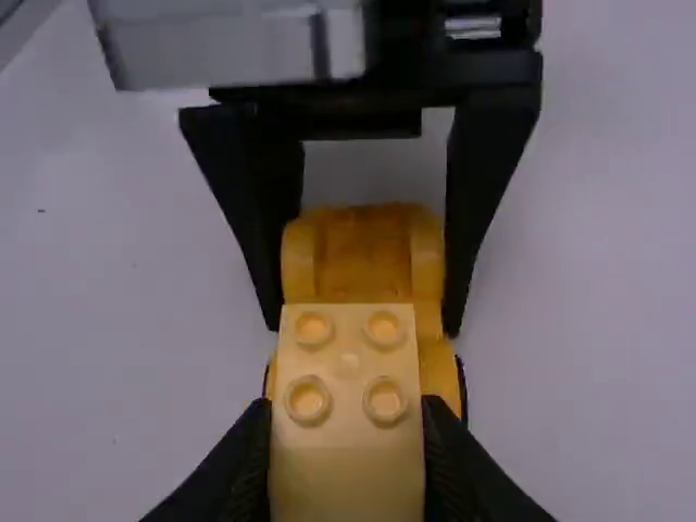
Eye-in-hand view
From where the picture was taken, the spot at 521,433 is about 14 cm away.
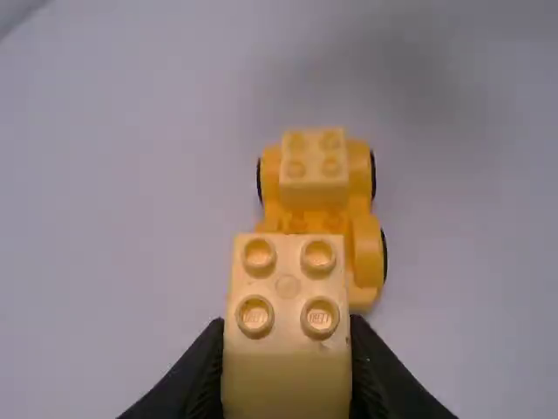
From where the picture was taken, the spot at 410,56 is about 26 cm away.
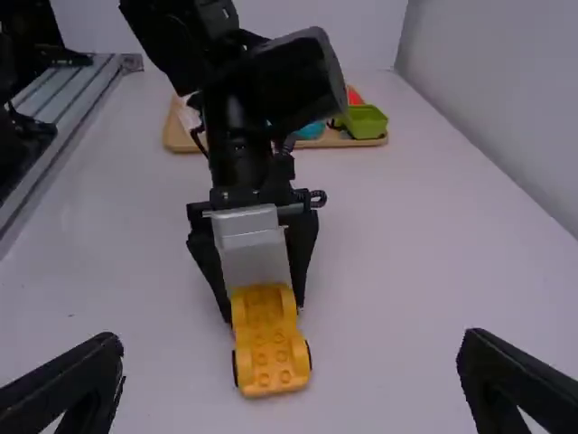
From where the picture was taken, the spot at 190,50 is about 25 cm away.
